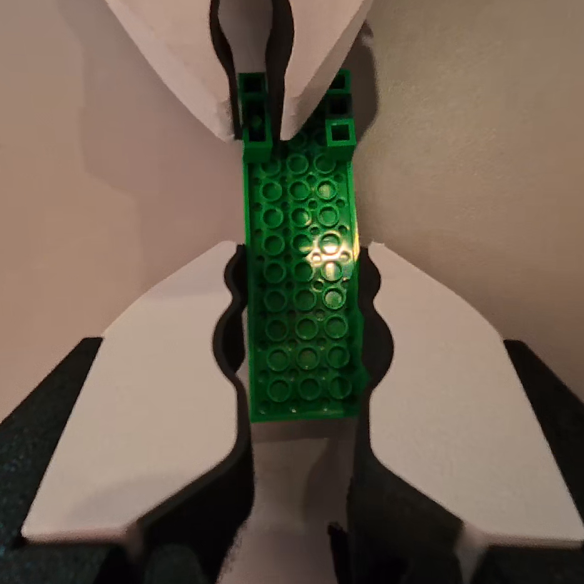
Q1. Could you check which is nearer to the camera, pixel [120, 547] or pixel [502, 333]?
Options: pixel [502, 333] | pixel [120, 547]
A1. pixel [120, 547]

Q2. How far is pixel [79, 534] from where the picture was taken?
Options: 5.1 inches | 3.5 inches | 2.5 inches | 1.7 inches
A2. 2.5 inches

Q3. Determine the distance from pixel [79, 534] to the bright green plate at [301, 302].
Options: 5.6 inches | 9.3 inches | 3.4 inches
A3. 3.4 inches

Q4. Report the depth value at pixel [307, 531].
Options: 6.0 inches | 2.9 inches | 25.9 inches | 12.4 inches
A4. 6.0 inches

Q5. Determine whether the bright green plate at [301, 302] is positioned at a distance of less than 10 inches from the camera.
Options: No | Yes
A5. Yes

